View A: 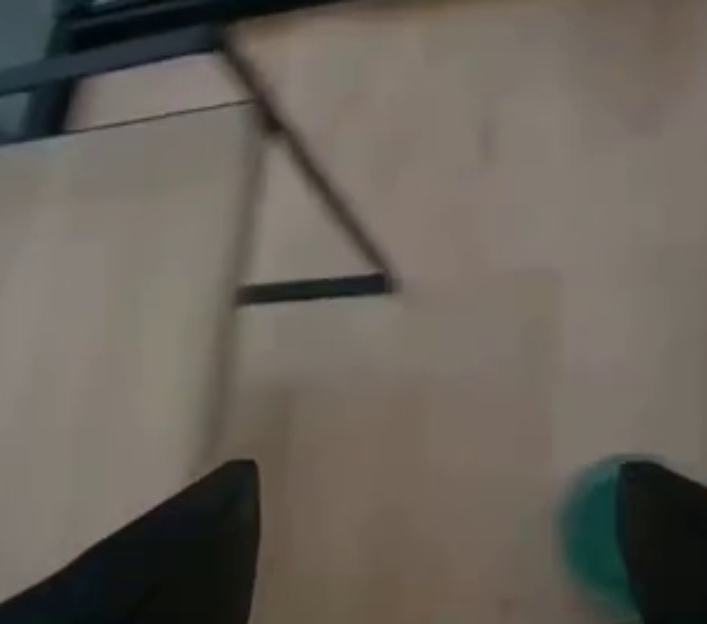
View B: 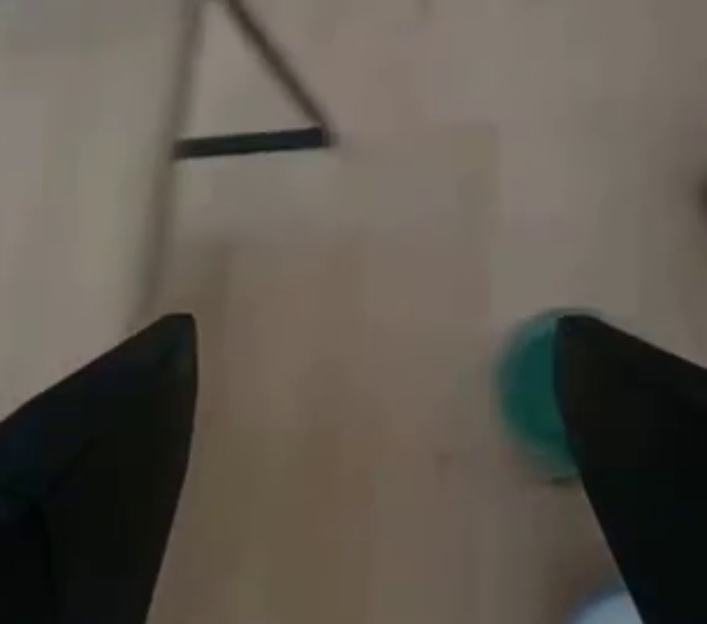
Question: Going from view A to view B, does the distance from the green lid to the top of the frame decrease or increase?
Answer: Decrease

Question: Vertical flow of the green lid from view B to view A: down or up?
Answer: Down

